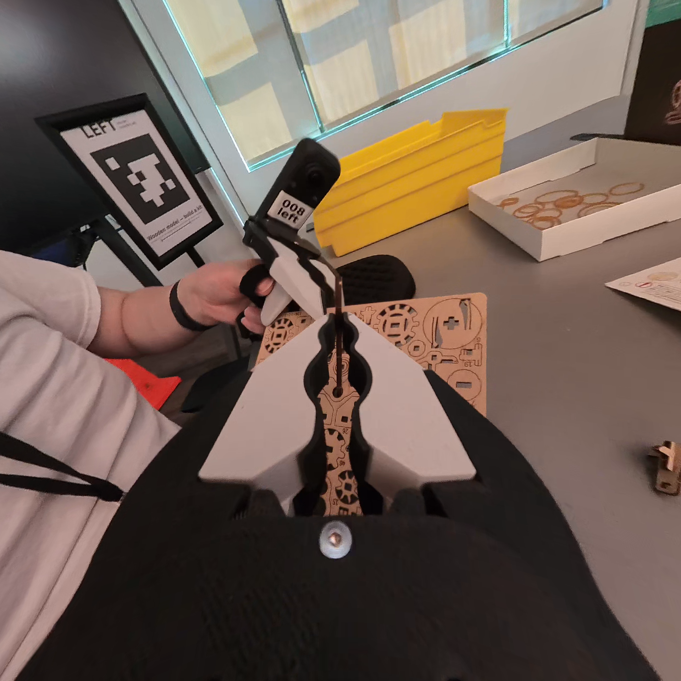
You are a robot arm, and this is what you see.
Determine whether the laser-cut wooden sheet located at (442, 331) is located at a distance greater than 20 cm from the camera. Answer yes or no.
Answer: no
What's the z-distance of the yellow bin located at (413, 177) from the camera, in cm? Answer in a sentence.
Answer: The camera depth at the yellow bin located at (413, 177) is 40.2 cm.
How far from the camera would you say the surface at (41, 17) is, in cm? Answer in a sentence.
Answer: From the lens, the surface at (41, 17) is about 88.8 cm away.
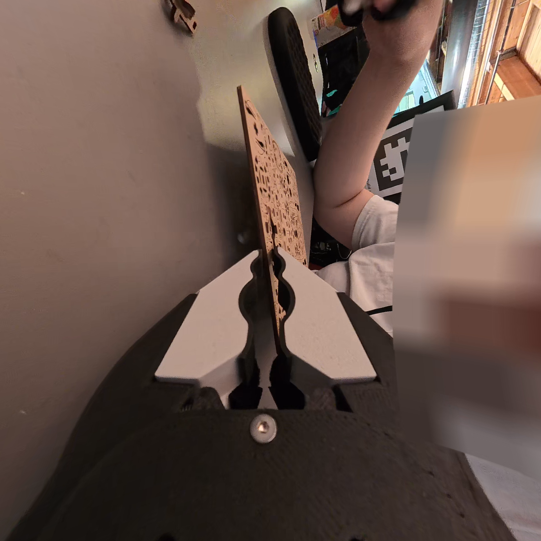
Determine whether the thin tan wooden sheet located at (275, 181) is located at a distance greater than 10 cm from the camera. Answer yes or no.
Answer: yes
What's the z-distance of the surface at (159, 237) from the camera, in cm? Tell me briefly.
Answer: The camera depth at the surface at (159, 237) is 11.0 cm.
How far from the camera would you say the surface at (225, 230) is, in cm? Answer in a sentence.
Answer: From the lens, the surface at (225, 230) is about 15.8 cm away.
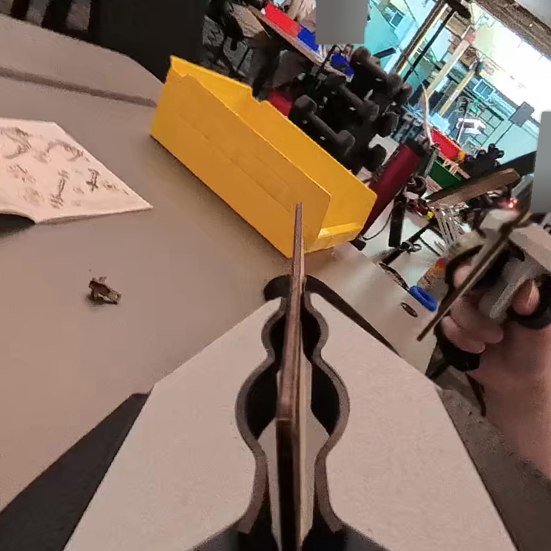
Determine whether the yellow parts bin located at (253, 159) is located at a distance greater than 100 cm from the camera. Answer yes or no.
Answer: no
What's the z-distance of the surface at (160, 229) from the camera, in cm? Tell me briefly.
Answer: The camera depth at the surface at (160, 229) is 51.9 cm.
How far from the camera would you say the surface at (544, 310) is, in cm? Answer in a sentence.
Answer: From the lens, the surface at (544, 310) is about 31.1 cm away.
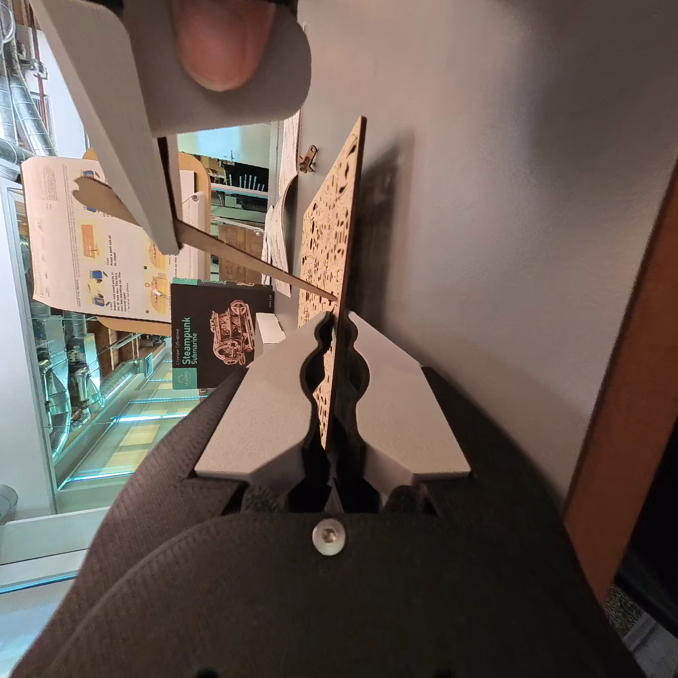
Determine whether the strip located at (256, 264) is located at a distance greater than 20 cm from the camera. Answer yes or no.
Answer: no
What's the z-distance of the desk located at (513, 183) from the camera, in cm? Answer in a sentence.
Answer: The camera depth at the desk located at (513, 183) is 7.4 cm.
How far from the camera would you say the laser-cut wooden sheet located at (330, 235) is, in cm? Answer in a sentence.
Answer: From the lens, the laser-cut wooden sheet located at (330, 235) is about 16.0 cm away.
